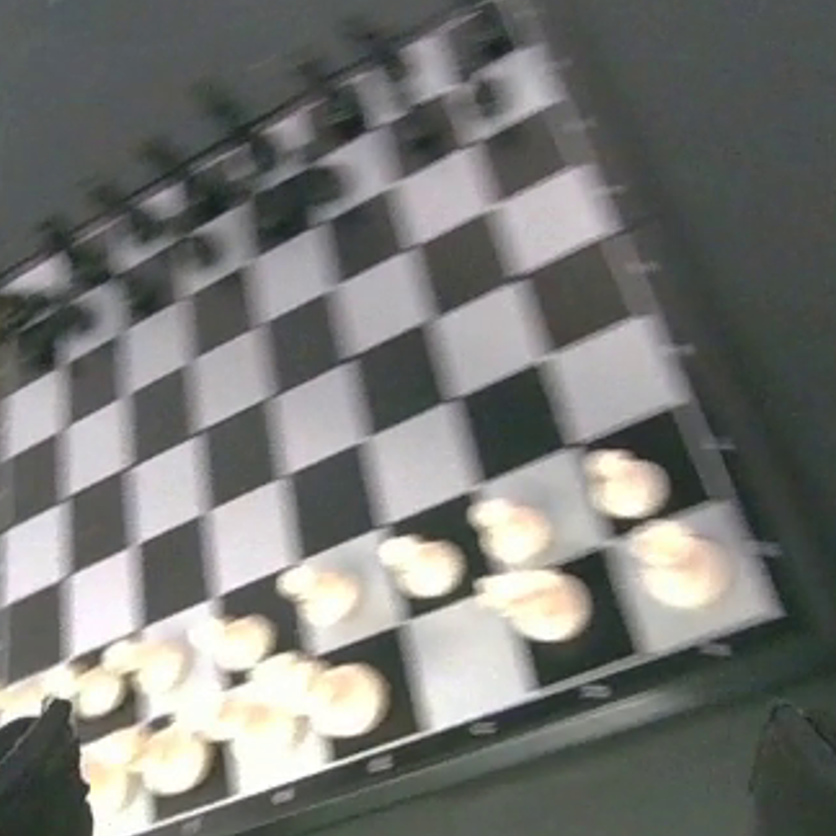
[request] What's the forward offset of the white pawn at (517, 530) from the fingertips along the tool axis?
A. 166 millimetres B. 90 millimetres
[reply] A
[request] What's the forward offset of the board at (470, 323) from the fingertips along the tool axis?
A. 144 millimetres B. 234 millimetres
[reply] B
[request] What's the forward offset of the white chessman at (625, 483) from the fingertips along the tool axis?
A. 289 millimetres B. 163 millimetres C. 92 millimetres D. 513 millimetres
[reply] B
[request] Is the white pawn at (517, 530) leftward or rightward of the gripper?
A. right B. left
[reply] A
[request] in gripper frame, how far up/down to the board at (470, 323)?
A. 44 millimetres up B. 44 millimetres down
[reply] B
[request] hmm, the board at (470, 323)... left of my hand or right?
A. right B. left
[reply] A
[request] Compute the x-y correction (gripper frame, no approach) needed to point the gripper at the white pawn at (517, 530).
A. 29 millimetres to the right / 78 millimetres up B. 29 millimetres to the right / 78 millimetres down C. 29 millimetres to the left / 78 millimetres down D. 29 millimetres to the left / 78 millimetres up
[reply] B
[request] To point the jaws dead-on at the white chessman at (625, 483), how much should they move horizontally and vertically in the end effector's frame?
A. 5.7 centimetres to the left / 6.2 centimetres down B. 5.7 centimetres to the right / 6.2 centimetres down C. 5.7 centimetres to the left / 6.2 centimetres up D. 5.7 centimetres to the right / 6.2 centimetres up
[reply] B
